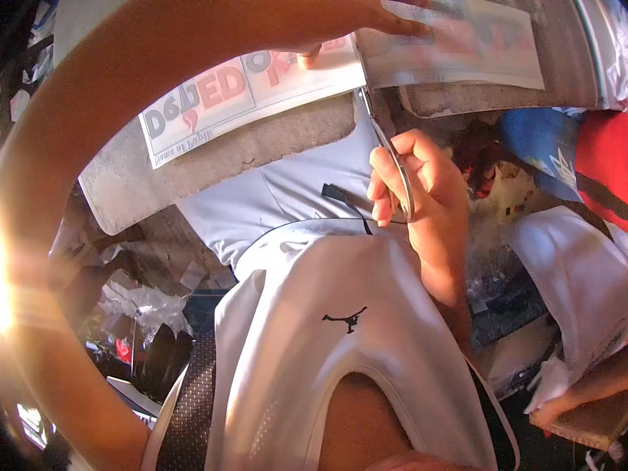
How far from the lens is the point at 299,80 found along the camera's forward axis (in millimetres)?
189

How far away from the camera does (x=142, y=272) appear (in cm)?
134.7

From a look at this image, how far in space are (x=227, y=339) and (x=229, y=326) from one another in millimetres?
20

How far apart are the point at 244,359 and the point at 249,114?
0.223 metres

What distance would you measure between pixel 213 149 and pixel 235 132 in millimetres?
30

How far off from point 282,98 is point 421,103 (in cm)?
13.5

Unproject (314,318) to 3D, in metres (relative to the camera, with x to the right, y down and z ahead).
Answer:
(0.000, 0.094, 0.266)

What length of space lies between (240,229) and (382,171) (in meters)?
0.340

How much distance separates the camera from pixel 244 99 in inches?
7.79

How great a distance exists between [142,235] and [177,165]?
1.337 m

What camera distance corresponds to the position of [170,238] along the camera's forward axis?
4.009 ft

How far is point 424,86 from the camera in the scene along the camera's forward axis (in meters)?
0.184

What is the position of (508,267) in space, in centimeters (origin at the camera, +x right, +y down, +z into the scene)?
(117.8, 20.3, 111.7)

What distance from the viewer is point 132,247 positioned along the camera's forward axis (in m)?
1.263

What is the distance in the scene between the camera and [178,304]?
1.455 meters

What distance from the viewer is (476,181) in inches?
38.69

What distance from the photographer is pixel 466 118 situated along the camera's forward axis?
33.74 inches

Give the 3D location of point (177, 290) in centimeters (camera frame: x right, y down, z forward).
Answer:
(-91.1, 36.8, 140.0)
